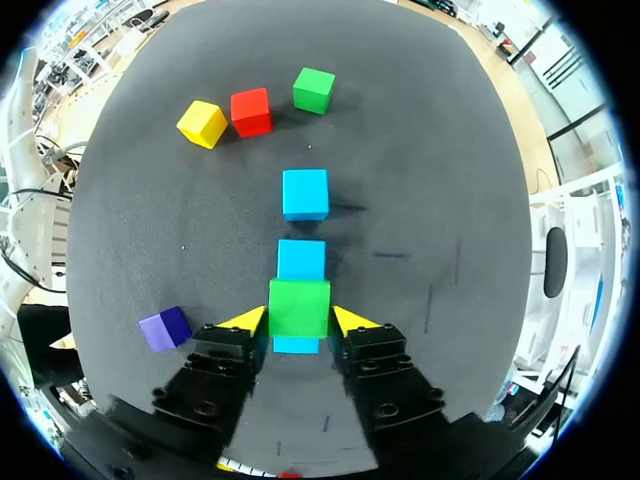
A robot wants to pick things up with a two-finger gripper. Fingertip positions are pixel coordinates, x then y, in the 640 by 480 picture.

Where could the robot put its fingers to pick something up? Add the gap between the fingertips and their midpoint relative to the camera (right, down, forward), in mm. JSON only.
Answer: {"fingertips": [[155, 298], [187, 353]], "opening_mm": 57, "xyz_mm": [-119, 83, 145]}

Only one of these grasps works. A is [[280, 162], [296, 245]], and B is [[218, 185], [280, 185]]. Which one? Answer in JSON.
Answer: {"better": "A", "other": "finger_hits_object"}

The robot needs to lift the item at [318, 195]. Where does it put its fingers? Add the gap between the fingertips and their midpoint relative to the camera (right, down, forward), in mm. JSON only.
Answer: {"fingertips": [[271, 200], [337, 200]], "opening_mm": 51, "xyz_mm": [-1, -25, 158]}

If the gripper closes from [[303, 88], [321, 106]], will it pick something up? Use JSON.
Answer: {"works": false, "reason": "too_narrow"}

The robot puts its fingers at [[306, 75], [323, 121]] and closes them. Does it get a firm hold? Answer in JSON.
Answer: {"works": true}

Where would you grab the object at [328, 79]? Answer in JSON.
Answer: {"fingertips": [[286, 90], [340, 103]]}

